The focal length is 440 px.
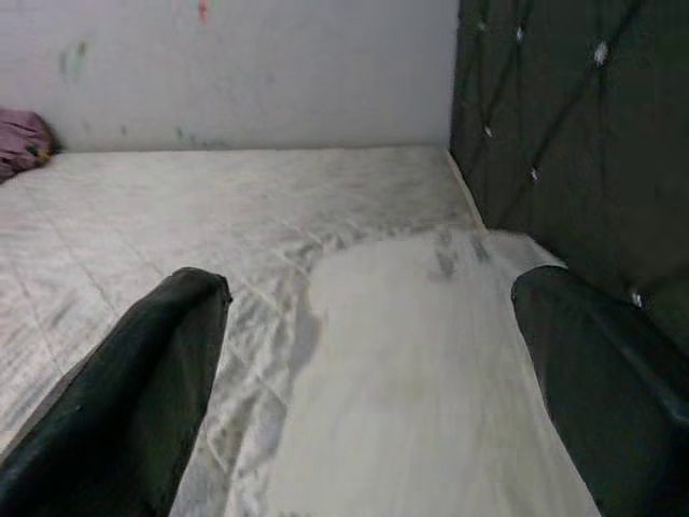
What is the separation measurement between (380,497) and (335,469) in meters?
0.041

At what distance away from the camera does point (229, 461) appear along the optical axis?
46.2 centimetres

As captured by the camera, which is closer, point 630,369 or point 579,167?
point 630,369

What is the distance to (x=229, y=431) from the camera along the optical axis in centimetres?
49.4

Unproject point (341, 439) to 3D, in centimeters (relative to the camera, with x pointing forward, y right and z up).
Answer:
(31.7, -0.3, -13.4)

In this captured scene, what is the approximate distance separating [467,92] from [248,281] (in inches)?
26.54

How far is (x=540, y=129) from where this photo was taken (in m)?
0.586

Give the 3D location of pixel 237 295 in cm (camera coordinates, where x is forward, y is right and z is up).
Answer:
(70.9, -17.5, -6.5)

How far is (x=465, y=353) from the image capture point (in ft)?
1.122

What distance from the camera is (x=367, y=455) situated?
29.7 cm

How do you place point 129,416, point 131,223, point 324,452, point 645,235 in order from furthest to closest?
point 131,223
point 645,235
point 324,452
point 129,416

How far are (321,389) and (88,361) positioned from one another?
0.322m

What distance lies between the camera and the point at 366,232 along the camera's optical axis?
0.866 metres

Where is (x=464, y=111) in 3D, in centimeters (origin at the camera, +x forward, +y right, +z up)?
(105.8, 28.6, 34.6)

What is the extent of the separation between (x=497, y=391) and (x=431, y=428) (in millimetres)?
56

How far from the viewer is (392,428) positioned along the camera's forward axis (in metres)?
0.305

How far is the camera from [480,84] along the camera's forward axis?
2.962ft

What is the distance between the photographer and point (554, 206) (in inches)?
21.43

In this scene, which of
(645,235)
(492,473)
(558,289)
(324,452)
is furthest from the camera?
(645,235)

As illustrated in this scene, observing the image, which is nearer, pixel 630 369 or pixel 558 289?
pixel 630 369

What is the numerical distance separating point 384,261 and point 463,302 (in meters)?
0.126

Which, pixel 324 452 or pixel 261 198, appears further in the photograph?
pixel 261 198

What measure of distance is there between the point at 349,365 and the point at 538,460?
16.1 centimetres
